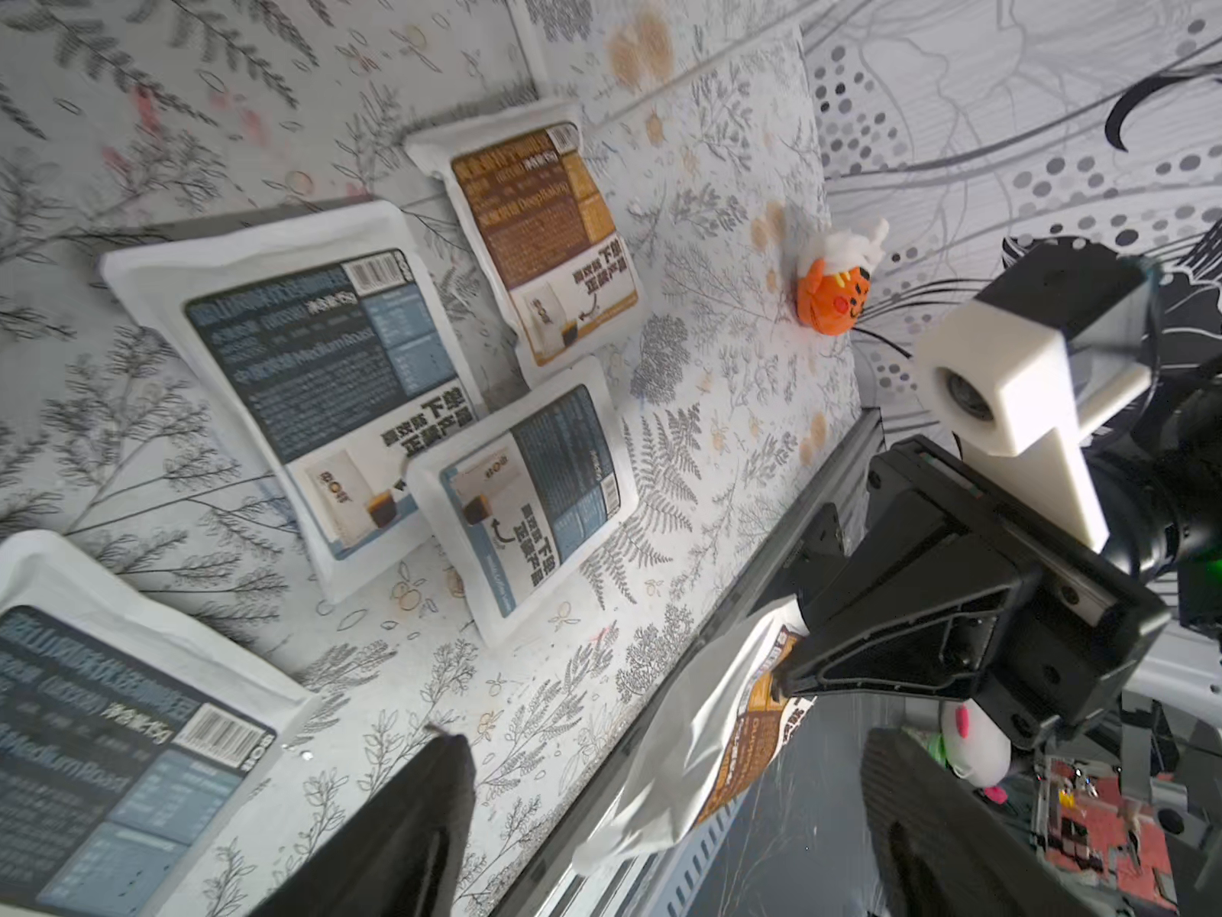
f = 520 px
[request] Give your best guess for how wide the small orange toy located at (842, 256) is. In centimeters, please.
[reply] 6.9 centimeters.
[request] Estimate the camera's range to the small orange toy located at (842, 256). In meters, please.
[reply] 0.472 meters.
